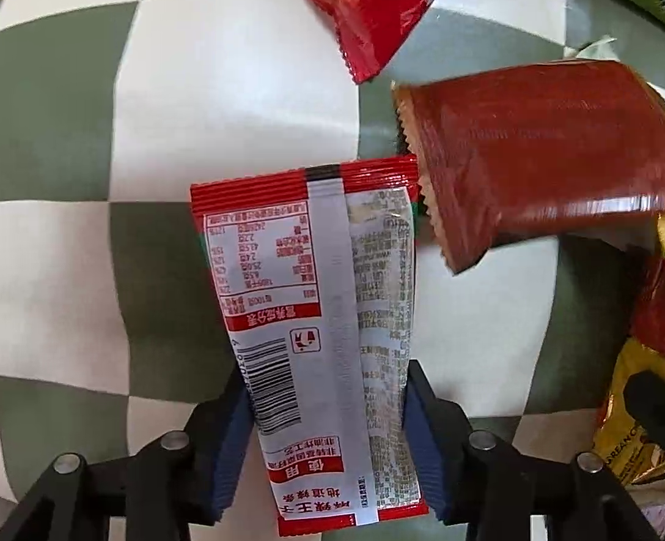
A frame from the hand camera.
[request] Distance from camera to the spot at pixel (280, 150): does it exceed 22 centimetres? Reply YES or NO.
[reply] NO
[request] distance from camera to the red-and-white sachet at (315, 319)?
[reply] 9.5 centimetres
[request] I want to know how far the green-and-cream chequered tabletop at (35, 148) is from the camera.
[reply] 10.5 centimetres
